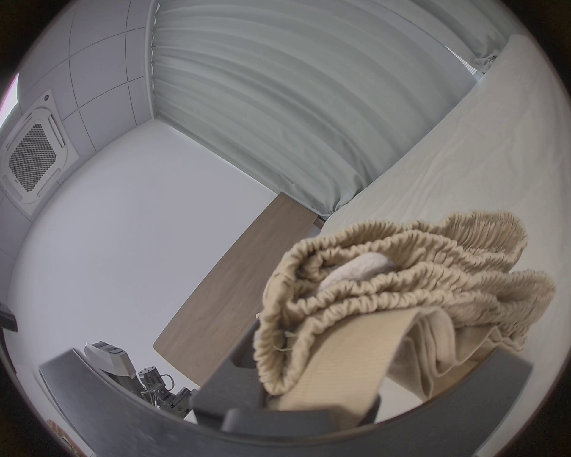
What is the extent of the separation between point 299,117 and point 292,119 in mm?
47

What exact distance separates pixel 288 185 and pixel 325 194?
334mm

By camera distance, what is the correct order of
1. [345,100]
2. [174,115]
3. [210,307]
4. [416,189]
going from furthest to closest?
[174,115] → [210,307] → [345,100] → [416,189]

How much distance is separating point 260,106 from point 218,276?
1.173m

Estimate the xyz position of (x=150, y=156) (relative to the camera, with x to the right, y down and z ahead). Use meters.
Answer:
(-1.334, -0.721, 1.131)

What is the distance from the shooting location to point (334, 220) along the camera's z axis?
112.0cm

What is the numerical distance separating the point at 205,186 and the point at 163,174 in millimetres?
430

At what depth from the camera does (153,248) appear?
2.800 ft

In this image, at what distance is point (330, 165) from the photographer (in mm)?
996

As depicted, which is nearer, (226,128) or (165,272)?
(165,272)

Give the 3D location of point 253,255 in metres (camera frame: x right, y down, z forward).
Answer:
(-0.217, 0.184, 1.034)

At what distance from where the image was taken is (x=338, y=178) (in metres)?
1.040

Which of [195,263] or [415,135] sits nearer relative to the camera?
[415,135]

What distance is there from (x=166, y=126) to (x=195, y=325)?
83.44 inches

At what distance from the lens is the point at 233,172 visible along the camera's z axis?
137.2cm

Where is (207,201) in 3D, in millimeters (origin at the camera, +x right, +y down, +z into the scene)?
(-628, -217, 1153)

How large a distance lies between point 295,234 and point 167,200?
106.9cm

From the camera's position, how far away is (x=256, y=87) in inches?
31.11

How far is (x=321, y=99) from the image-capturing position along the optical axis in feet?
2.327

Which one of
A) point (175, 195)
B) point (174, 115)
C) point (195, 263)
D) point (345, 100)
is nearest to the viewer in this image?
point (345, 100)

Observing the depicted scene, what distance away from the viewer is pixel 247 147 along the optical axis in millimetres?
1178

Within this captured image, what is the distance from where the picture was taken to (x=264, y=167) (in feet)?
4.213

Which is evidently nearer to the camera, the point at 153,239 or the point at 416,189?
the point at 416,189
